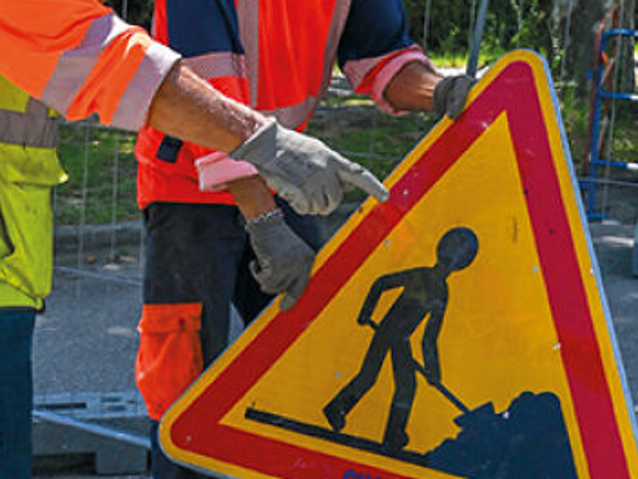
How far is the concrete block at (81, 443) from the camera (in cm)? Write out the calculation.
Edge pixels: (33, 433), (148, 433)
Physical size: about 37.8 cm
Apparent size = 148 - 33 = 115 px
Focal length: about 1360 px
Distance from the camera = focal length * physical size / apparent size = 1360 * 37.8 / 115 = 447.0 cm
